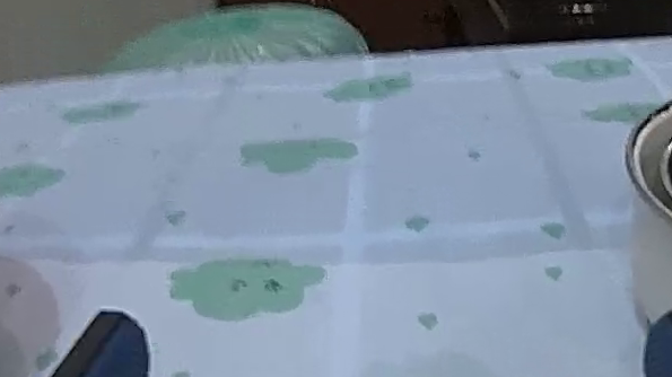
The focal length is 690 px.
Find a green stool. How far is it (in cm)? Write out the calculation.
Pixel: (277, 29)
Edges: (129, 42), (354, 27)
Size in the image = √((354 - 129)² + (42 - 27)²) = 225 px
Physical size ≈ 44.7 cm
Depth = focal length × physical size / size in the image = 690 × 44.7 / 225 = 137.1 cm
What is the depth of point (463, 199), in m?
0.346
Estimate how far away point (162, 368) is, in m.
0.242
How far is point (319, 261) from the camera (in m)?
0.306
